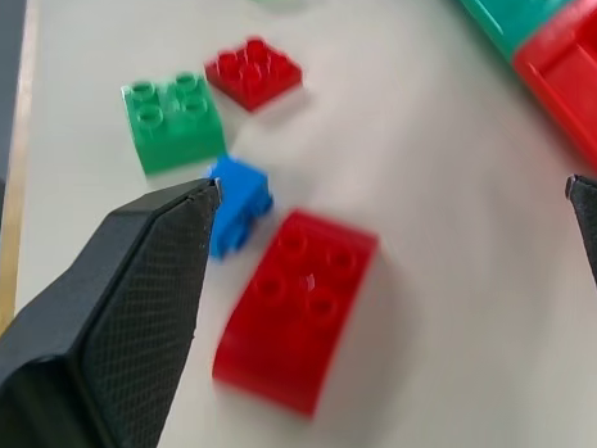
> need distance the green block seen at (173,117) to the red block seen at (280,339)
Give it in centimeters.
9.9 cm.
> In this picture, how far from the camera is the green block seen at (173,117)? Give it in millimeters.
192 mm.
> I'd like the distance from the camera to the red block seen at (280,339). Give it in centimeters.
13.8 cm.
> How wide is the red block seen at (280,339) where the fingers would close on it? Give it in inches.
1.2 in.
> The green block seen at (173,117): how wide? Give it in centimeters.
3.1 cm.
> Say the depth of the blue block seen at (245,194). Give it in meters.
0.172 m.
